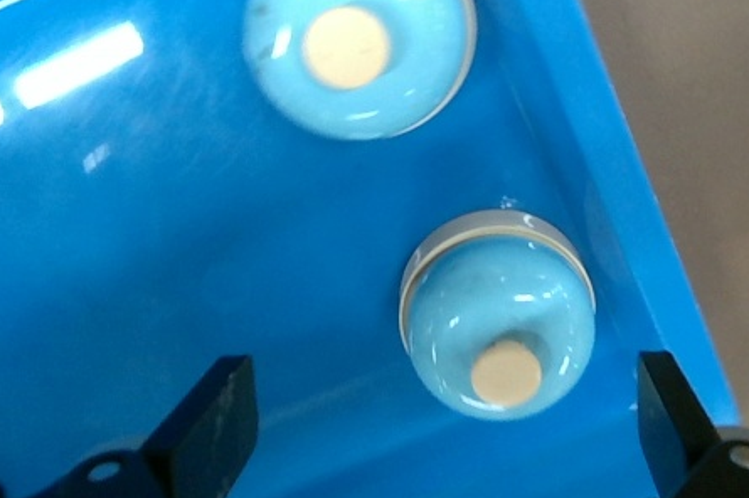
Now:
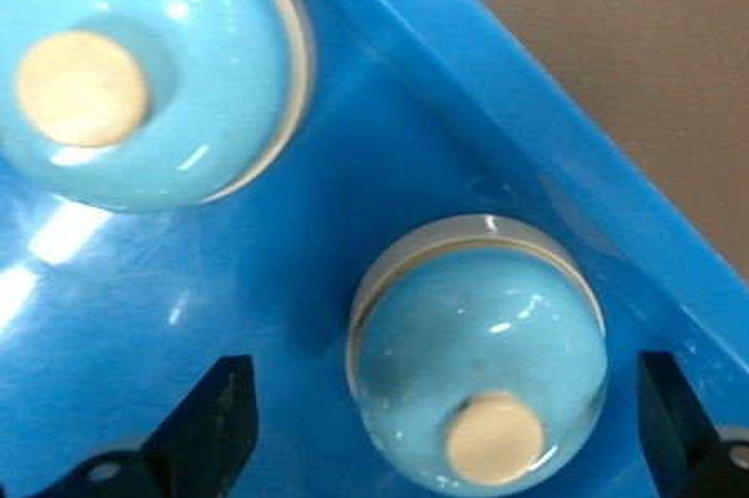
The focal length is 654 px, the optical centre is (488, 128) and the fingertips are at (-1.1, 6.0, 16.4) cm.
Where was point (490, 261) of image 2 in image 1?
[533, 251]
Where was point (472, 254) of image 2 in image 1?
[521, 242]
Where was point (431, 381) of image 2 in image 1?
[470, 321]
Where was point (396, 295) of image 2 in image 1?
[459, 253]
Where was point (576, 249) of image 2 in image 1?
[590, 265]
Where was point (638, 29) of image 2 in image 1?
[693, 125]
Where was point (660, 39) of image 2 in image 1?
[705, 138]
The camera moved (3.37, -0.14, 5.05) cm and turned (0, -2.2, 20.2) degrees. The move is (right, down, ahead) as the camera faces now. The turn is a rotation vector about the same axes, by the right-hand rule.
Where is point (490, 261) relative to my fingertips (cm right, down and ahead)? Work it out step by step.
In image 1: (533, 251)
Lens distortion: small
Corrected for the turn = (533, 251) rotated by (0, 2.2, -20.2) degrees = (598, 224)
Parallax in x = 598 - 490 = 108 px
Pixels from centre = 598 - 488 = 110 px
Depth = (focal length * move right - pixels from centre * move ahead) / parallax = (654 * 3.37 - 110 * 5.05) / 108 = (2203.98 - 555.5) / 108 = 1648.48 / 108 = 15.3 cm
Right of the camera = (x - centre x) * depth / focal length = (490 - 488) * 15.3 / 654 = 0.0 cm
Down from the camera = (y - centre y) * depth / focal length = (261 - 128) * 15.3 / 654 = 3.1 cm
Offset = (right, down, depth) - fingertips = (0.0, 3.1, 15.3) - (-1.1, 6.0, 16.4) = (1.1, -2.9, -1.1) cm
Is that point where the fingertips would close? no
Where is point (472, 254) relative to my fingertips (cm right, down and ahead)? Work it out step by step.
In image 1: (521, 242)
Lens distortion: small
Corrected for the turn = (521, 242) rotated by (0, 2.2, -20.2) degrees = (583, 220)
Parallax in x = 583 - 472 = 111 px
Pixels from centre = 583 - 488 = 95 px
Depth = (focal length * move right - pixels from centre * move ahead) / parallax = (654 * 3.37 - 95 * 5.05) / 111 = (2203.98 - 479.75) / 111 = 1724.23 / 111 = 15.5 cm
Right of the camera = (x - centre x) * depth / focal length = (472 - 488) * 15.5 / 654 = -0.4 cm
Down from the camera = (y - centre y) * depth / focal length = (254 - 128) * 15.5 / 654 = 3.0 cm
Offset = (right, down, depth) - fingertips = (-0.4, 3.0, 15.5) - (-1.1, 6.0, 16.4) = (0.7, -3.0, -0.9) cm
Is that point where the fingertips would close? no
